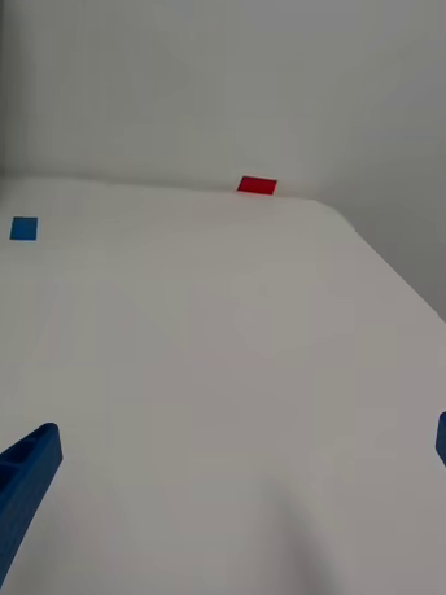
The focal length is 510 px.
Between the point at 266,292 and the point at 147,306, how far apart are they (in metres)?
0.101

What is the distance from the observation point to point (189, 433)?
275 mm

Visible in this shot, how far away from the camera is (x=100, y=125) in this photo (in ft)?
1.580

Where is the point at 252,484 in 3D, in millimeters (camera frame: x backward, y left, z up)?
(-256, -15, -94)

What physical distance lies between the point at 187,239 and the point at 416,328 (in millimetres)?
210

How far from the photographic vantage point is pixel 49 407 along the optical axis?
27.1 cm

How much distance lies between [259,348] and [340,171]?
32.0 cm

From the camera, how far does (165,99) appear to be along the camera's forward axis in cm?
48.2

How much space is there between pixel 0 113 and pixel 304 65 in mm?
288

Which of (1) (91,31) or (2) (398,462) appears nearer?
(2) (398,462)

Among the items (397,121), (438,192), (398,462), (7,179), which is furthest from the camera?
(438,192)

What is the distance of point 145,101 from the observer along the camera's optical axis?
0.479 meters

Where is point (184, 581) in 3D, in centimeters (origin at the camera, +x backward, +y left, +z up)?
(-21.1, 1.6, -11.7)

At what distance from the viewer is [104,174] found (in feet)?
1.690

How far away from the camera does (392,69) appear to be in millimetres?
519

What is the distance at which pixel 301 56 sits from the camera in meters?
0.488

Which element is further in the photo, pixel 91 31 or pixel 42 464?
pixel 91 31

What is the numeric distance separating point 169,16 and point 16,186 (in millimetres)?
204

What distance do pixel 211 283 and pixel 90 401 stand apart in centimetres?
15.4

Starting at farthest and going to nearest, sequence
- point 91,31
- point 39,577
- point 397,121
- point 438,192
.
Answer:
point 438,192 > point 397,121 > point 91,31 > point 39,577

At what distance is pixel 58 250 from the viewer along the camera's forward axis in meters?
0.395

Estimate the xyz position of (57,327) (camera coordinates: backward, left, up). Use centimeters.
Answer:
(-32.4, 10.3, -1.9)
